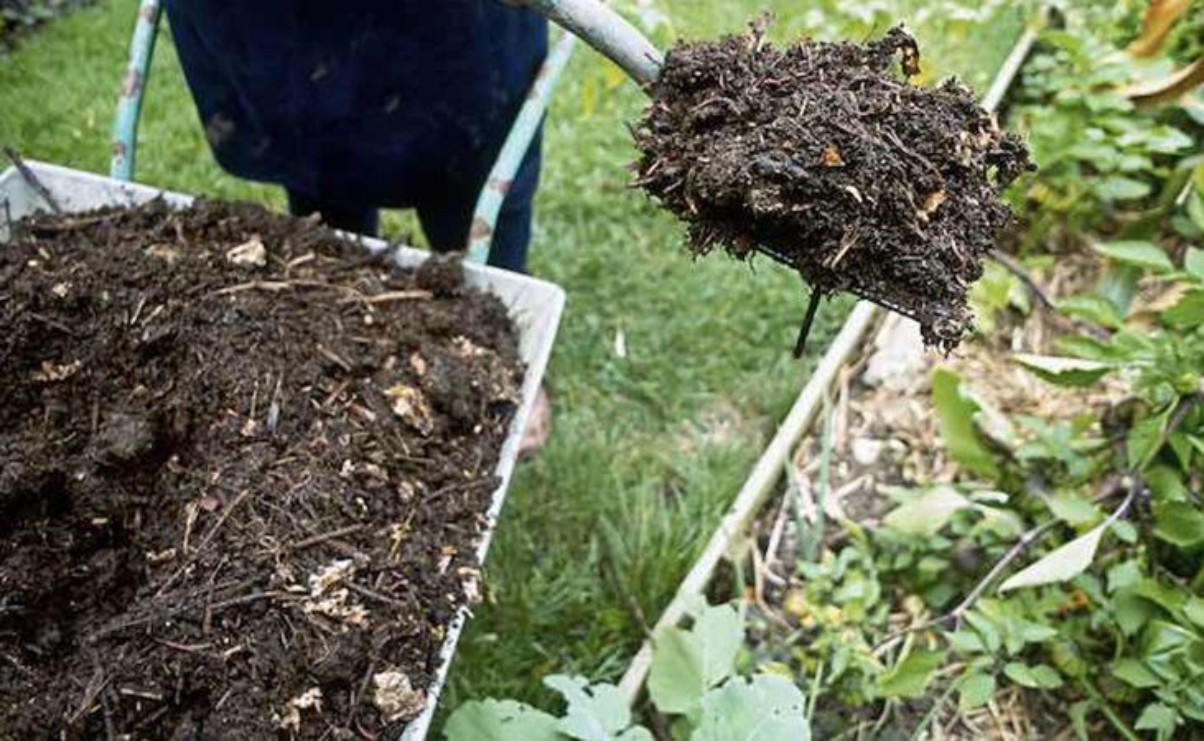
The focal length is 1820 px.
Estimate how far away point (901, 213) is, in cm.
128.1
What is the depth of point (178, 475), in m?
1.40
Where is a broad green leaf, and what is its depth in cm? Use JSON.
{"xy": [694, 659], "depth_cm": 159.9}
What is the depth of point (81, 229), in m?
1.53
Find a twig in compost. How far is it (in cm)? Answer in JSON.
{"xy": [287, 287], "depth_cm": 151.1}
